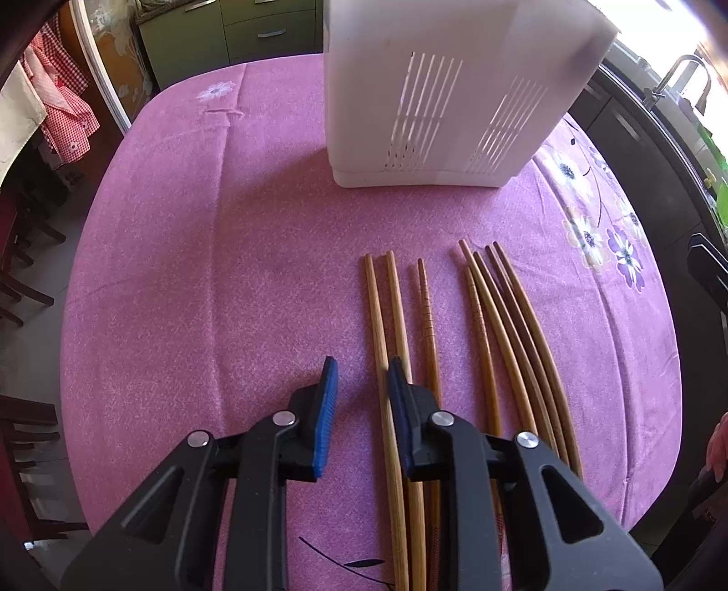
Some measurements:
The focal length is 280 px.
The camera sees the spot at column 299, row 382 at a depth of 128mm.
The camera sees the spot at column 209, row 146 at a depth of 175mm.
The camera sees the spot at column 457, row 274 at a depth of 154mm.
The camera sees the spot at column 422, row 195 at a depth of 171mm.
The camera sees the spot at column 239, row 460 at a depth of 64mm.
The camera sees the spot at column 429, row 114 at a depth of 112mm.
